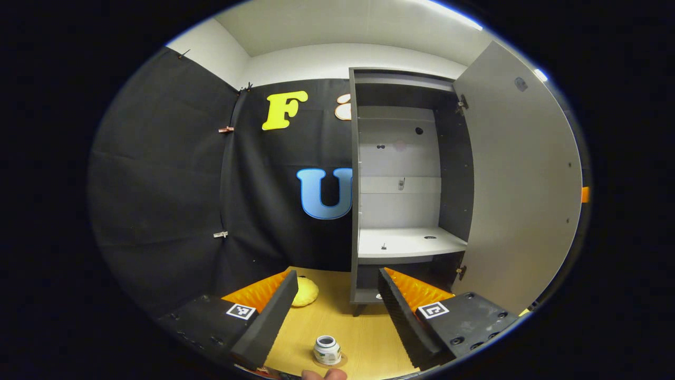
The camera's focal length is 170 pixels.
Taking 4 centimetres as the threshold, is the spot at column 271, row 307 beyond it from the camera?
yes
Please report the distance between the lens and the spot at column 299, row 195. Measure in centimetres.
The spot at column 299, row 195 sits about 91.8 centimetres away.
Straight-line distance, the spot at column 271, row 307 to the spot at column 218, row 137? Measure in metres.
That's roughly 1.138 metres.
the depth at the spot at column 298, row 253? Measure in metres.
0.927 metres, roughly.
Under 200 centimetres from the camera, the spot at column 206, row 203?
yes
